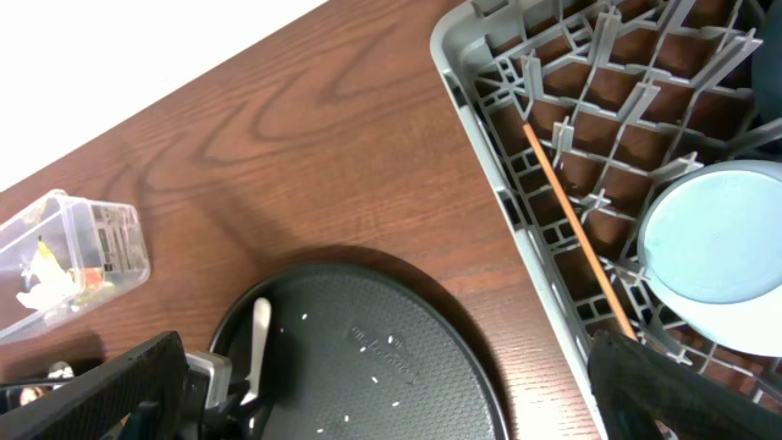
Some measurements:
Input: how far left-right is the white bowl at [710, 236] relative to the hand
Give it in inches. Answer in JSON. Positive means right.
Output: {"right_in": 7.4}
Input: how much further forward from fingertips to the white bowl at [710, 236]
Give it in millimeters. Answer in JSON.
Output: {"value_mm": 133}
